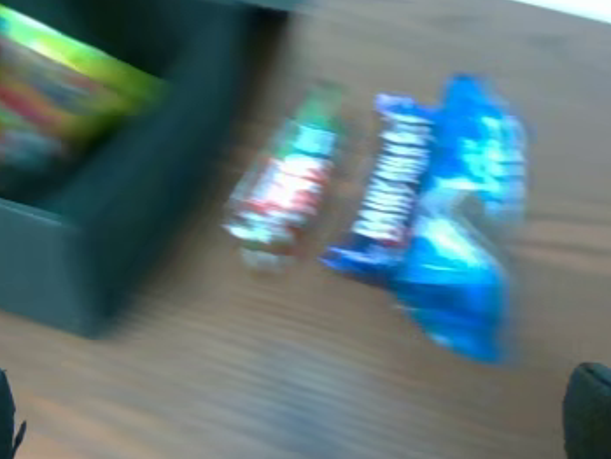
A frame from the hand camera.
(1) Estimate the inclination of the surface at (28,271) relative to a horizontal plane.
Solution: 88 degrees
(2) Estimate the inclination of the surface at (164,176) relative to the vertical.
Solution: 4 degrees
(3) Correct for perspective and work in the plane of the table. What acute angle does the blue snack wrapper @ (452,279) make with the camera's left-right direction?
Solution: 72 degrees
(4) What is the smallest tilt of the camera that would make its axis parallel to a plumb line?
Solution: 43 degrees
